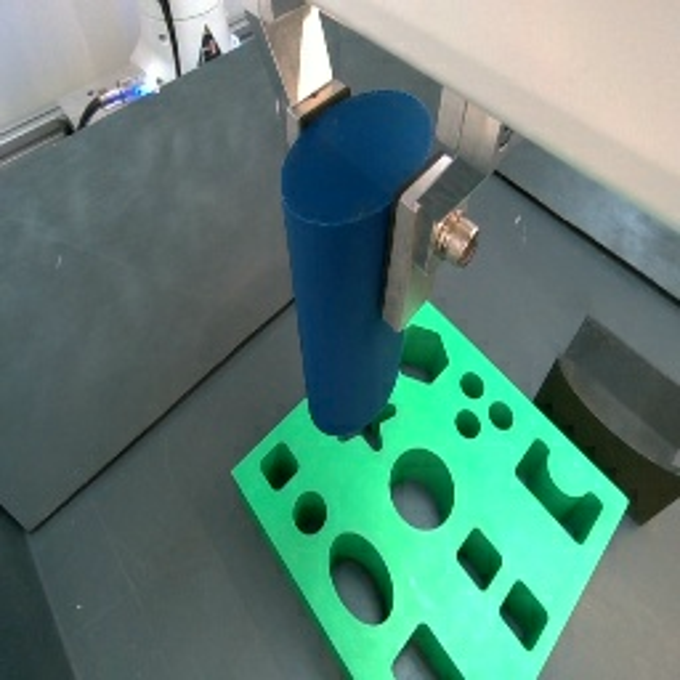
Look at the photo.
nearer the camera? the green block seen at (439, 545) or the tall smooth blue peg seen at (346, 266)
The tall smooth blue peg
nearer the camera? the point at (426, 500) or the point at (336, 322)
The point at (336, 322)
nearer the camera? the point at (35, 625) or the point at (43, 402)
The point at (35, 625)
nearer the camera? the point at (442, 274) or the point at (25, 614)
The point at (25, 614)
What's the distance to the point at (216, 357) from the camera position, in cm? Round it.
44 cm
